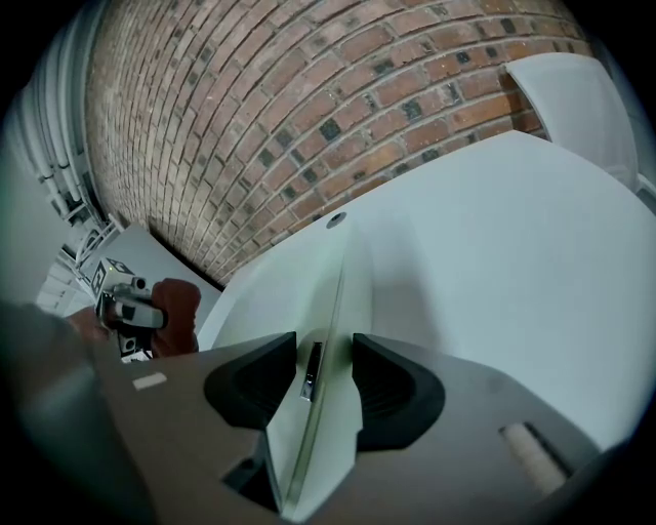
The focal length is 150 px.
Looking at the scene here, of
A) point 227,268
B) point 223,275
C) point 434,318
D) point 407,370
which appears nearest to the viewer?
point 407,370

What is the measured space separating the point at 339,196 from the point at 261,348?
16.32 inches

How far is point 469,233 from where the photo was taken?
0.132 m

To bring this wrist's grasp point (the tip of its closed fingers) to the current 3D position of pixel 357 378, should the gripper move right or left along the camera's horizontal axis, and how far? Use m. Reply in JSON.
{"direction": "right", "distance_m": 0.027}

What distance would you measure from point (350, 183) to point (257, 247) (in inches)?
18.84

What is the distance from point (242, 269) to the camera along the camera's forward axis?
74.4 cm

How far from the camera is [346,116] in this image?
10.39 inches

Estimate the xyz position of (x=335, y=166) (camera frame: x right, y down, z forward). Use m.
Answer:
(0.022, -0.236, 0.355)

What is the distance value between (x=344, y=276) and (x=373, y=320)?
2.50 inches

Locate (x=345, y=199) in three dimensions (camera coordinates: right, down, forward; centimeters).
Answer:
(5.3, -17.1, 41.5)

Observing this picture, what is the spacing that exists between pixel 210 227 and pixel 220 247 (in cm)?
13.3

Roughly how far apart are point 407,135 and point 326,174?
0.709 feet

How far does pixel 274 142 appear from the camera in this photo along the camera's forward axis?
330 millimetres

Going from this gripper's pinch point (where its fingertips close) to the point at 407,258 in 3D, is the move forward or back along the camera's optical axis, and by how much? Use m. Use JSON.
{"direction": "forward", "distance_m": 0.063}

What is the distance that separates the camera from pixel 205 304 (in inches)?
34.98

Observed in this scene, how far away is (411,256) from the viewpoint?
168 mm

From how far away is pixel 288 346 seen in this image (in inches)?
3.54

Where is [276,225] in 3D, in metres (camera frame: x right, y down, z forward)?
(-0.183, -0.127, 0.534)

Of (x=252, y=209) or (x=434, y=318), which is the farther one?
(x=252, y=209)

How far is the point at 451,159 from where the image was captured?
8.86 inches

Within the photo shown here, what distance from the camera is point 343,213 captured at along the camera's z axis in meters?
0.362

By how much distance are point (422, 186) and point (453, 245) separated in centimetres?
15.5

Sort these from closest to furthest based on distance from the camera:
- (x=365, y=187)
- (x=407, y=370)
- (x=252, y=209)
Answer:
(x=407, y=370) < (x=365, y=187) < (x=252, y=209)

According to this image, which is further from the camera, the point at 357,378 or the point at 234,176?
the point at 234,176

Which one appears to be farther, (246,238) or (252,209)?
(246,238)

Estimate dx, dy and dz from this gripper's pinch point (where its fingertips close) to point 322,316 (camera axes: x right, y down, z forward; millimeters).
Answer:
(3, -12, 3)

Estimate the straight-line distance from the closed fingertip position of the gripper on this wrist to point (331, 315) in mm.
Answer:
17
